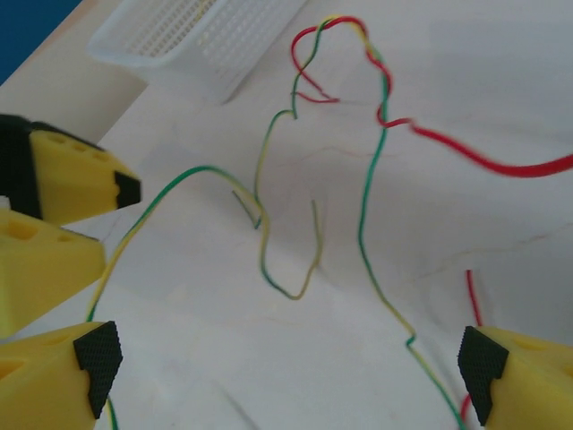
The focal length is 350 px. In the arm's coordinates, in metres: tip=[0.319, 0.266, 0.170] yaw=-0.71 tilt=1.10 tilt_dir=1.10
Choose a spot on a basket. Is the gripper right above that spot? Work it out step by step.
Basket: pixel (190, 47)
Going straight down, the gripper lands at: (398, 398)
Error right in the image ≈ -0.136 m
Error up in the image ≈ 0.313 m
Image right, in the arm's axes = (cos(yaw), sin(yaw)) = (cos(-0.71), sin(-0.71)) = (0.758, -0.652)
Image up, in the arm's axes = (-sin(yaw), cos(yaw)) = (0.652, 0.758)
Move = error right × image right + error up × image up = -0.136 × (0.758, -0.652) + 0.313 × (0.652, 0.758) = (0.101, 0.326) m
Goal = tip + move = (0.319, 0.266) + (0.101, 0.326) = (0.420, 0.592) m
Length of the move = √(0.101² + 0.326²) = 0.341 m
Lined up (within 0.02 m)? 0.341 ≥ 0.02, so no
